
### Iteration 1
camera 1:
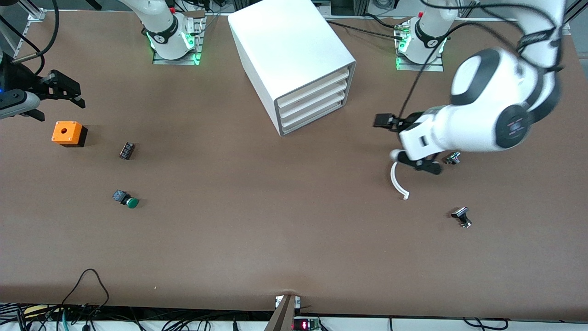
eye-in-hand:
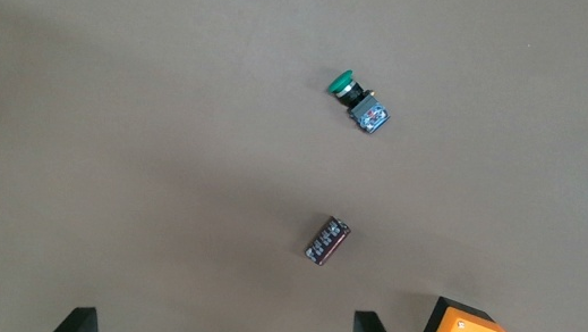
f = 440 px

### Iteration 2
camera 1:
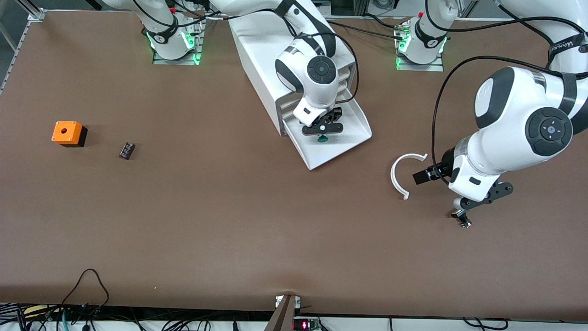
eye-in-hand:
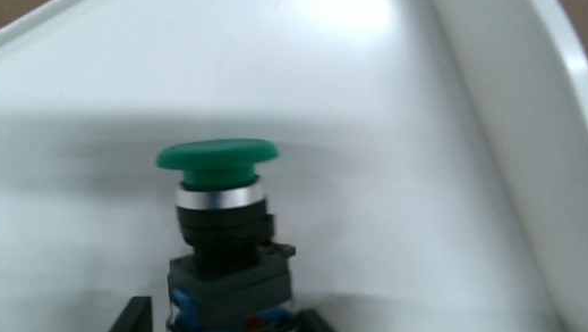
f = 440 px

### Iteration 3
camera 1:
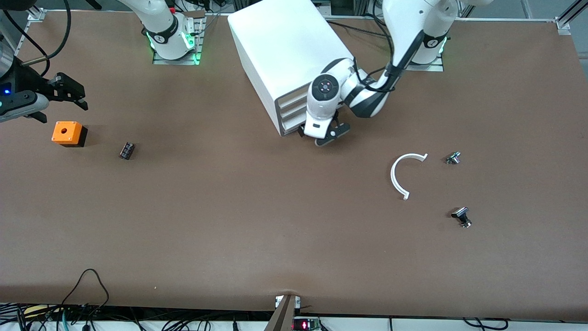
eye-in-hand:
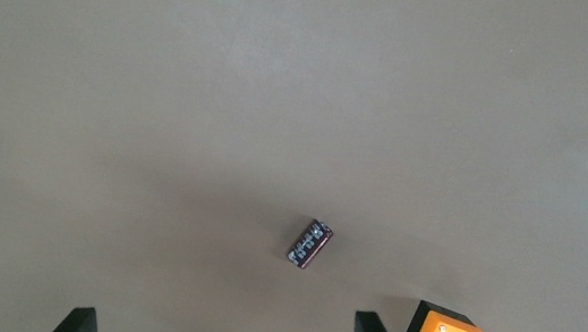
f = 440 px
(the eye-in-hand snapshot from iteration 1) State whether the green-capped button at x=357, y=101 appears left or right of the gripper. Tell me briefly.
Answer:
With the gripper as reference, the green-capped button at x=357, y=101 sits to the right.
